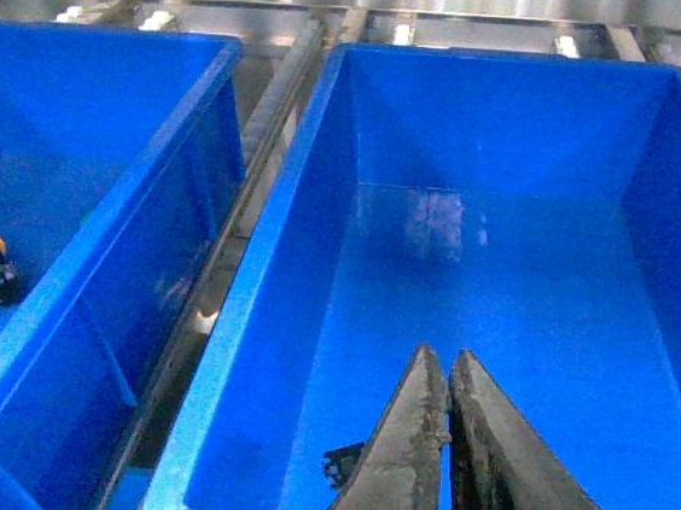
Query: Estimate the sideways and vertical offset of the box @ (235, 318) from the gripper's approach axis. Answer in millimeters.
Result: The gripper should go 99 millimeters to the left and 135 millimeters down.
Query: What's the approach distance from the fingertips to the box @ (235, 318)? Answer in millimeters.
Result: 187 millimeters ahead.
